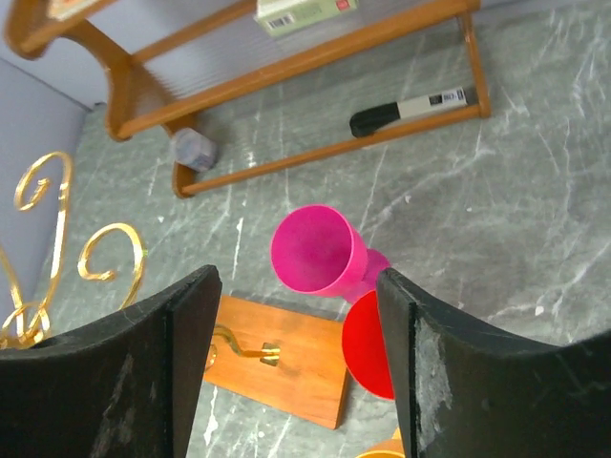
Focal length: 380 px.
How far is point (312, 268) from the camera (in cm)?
40.5
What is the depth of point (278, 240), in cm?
36.2
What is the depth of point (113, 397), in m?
0.068
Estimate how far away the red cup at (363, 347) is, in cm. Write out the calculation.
Real size ≈ 7.1 cm
Edge pixels: (356, 301), (371, 392)
Size in the image = √((371 - 356)² + (392 - 301)²) = 92 px
Distance = focal length · real size / size in the image = 380 · 7.1 / 92 = 29.3 cm
